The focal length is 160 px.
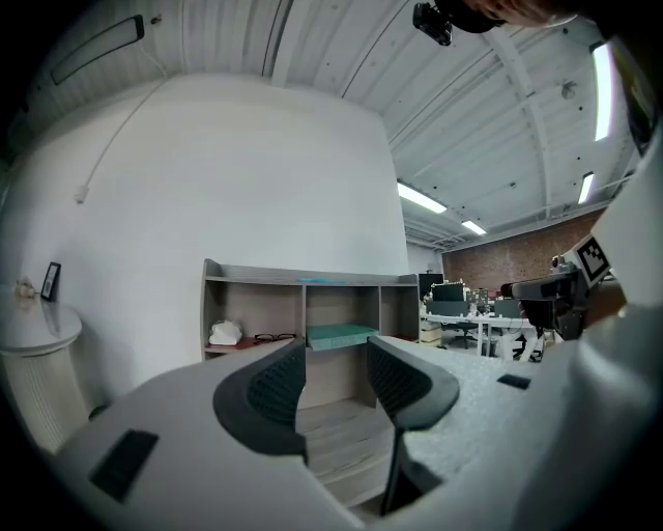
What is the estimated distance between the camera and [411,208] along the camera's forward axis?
116.74 inches

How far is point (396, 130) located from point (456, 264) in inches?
199.87

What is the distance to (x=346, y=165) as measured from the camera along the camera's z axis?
0.828 meters

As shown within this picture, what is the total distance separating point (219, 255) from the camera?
1.671 feet

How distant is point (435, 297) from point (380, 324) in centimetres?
257.1

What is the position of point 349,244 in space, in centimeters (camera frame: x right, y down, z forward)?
(7.6, -9.3, 74.5)

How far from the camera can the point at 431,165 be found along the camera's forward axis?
67.46 inches

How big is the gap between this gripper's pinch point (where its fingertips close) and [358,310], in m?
0.631

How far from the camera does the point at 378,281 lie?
77.4 cm

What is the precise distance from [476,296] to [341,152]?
107.29 inches

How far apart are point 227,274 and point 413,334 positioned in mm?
868

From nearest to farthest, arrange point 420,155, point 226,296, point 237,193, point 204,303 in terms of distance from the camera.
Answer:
point 204,303 → point 226,296 → point 237,193 → point 420,155

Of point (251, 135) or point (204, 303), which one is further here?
point (251, 135)

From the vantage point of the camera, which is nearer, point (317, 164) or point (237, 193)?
point (237, 193)

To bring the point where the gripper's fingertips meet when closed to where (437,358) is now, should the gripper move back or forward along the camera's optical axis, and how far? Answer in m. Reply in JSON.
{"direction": "back", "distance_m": 0.046}

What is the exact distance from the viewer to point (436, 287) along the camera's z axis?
2531mm

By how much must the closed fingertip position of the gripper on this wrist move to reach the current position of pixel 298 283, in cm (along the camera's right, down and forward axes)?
(-12.0, 1.1, 38.1)

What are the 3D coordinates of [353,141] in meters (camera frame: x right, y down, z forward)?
(0.135, -0.829, 0.899)

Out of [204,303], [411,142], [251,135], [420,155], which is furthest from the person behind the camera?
[420,155]

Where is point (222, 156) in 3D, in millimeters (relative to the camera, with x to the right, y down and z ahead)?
(-521, -502, 551)

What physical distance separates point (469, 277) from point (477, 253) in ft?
2.658

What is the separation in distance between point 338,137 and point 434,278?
4735mm

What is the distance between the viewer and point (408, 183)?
218.7 cm

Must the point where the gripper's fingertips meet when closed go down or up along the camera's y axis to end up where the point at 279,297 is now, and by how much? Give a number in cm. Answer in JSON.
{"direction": "down", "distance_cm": 7.7}

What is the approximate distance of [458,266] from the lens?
4530 millimetres

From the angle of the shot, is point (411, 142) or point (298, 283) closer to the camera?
point (298, 283)

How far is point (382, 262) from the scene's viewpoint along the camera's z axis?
810mm
